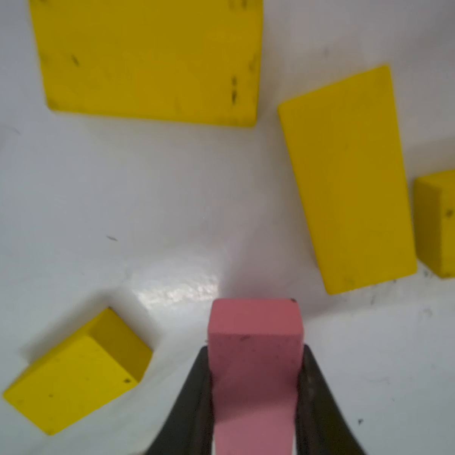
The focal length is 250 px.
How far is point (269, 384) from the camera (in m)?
0.077
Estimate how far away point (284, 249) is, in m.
0.101
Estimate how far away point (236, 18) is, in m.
0.065
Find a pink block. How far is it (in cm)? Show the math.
Location: (254, 329)
Edges: (212, 377), (297, 377)
Apparent size = 297 − 212 = 85 px
Physical size ≈ 2.6 cm
Depth = focal length × physical size / apparent size = 250 × 2.6 / 85 = 7.6 cm
